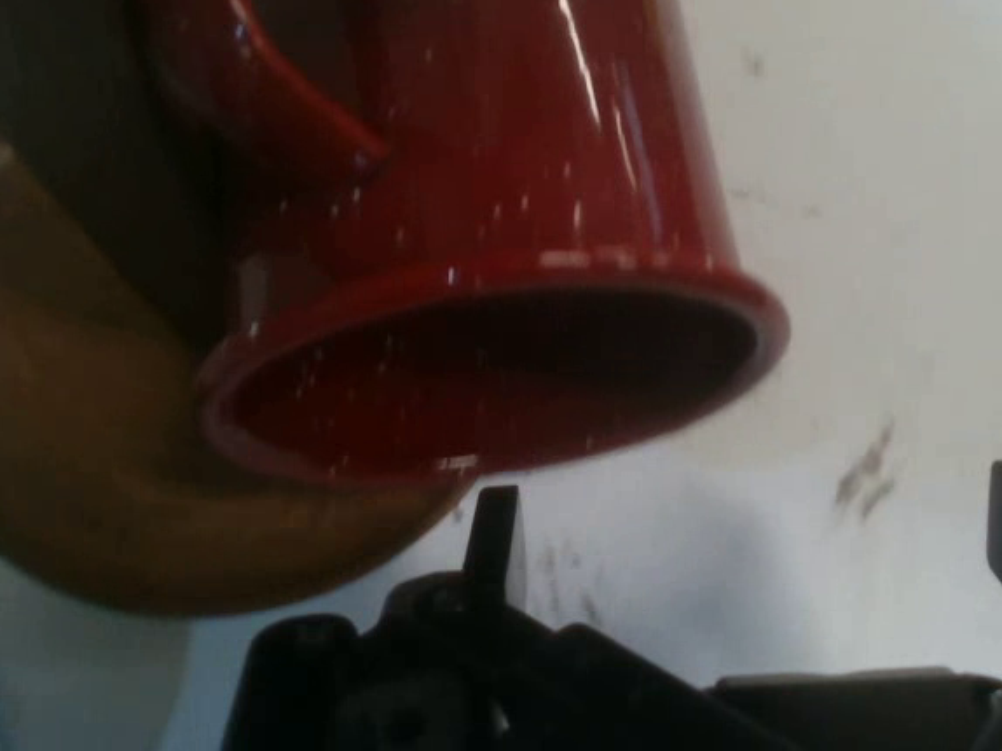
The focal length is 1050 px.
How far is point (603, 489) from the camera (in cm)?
25.9
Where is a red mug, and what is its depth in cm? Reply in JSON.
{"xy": [486, 278], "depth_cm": 13.5}
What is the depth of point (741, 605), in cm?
25.4
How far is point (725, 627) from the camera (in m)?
0.252
